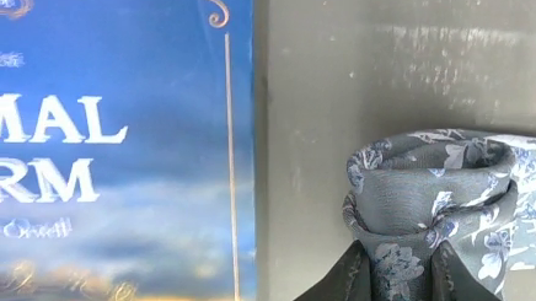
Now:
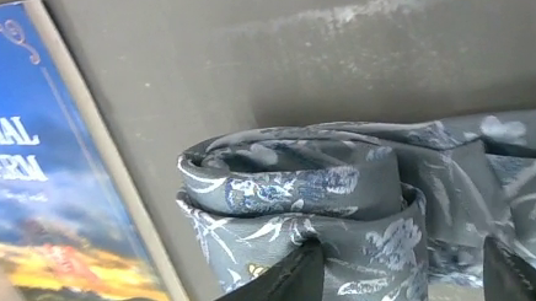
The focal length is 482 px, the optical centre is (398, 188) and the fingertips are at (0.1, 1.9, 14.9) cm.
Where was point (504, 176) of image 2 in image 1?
out of view
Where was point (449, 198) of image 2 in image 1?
out of view
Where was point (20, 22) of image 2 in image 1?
out of view
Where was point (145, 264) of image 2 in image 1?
out of view
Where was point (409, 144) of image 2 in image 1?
out of view
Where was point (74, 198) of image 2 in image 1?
[153, 223]
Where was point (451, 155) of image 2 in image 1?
out of view
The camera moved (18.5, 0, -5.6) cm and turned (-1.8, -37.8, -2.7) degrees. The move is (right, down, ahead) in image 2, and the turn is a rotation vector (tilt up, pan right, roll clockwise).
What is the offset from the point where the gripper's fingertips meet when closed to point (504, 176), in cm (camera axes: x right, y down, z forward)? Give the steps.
Match in image 1: out of view, so can't triangulate
Depth by eye ≈ 13.9 cm
Right of the camera = (x - centre x) · depth / focal length = (504 - 398) · 13.9 / 482 = 3.1 cm
Down from the camera = (y - centre y) · depth / focal length = (176 - 188) · 13.9 / 482 = -0.3 cm
Offset = (right, down, depth) - fingertips = (3.1, -0.3, 13.9) - (0.1, 1.9, 14.9) = (3.0, -2.2, -1.0) cm
Between the fingers? no
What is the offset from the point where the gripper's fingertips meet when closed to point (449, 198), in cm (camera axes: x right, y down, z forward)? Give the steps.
Match in image 1: out of view, so can't triangulate
Depth by eye ≈ 14.8 cm
Right of the camera = (x - centre x) · depth / focal length = (449 - 398) · 14.8 / 482 = 1.6 cm
Down from the camera = (y - centre y) · depth / focal length = (198 - 188) · 14.8 / 482 = 0.3 cm
Offset = (right, down, depth) - fingertips = (1.6, 0.3, 14.8) - (0.1, 1.9, 14.9) = (1.5, -1.6, -0.1) cm
Between the fingers? maybe
